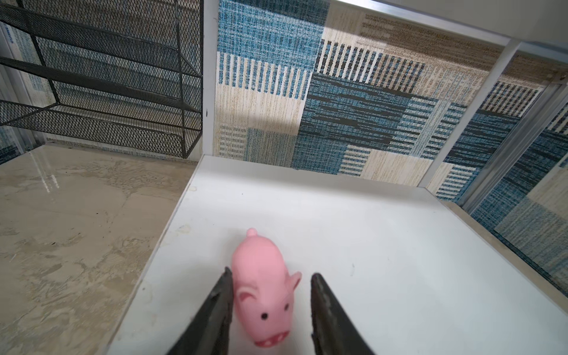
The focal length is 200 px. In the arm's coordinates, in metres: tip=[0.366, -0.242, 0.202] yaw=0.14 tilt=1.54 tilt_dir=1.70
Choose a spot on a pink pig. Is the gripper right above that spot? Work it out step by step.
Pink pig: pixel (265, 285)
Going straight down, the gripper lands at: (271, 286)
Gap right in the picture: about -0.005 m
Gap up in the picture: about -0.004 m
Picture right, in the arm's axes = (cos(yaw), sin(yaw)) = (cos(0.14), sin(0.14)) = (0.990, 0.140)
Picture up, in the arm's axes = (-sin(yaw), cos(yaw)) = (-0.140, 0.990)
Move = gap right * picture right + gap up * picture up = -0.005 * (0.990, 0.140) + (-0.004) * (-0.140, 0.990) = (-0.004, -0.005) m
Goal = tip + move = (0.366, -0.242) + (-0.004, -0.005) = (0.362, -0.247) m
Distance to move = sqrt((-0.004)^2 + (-0.005)^2) = 0.006 m
Lined up (within 0.02 m)? 0.006 < 0.02, so yes
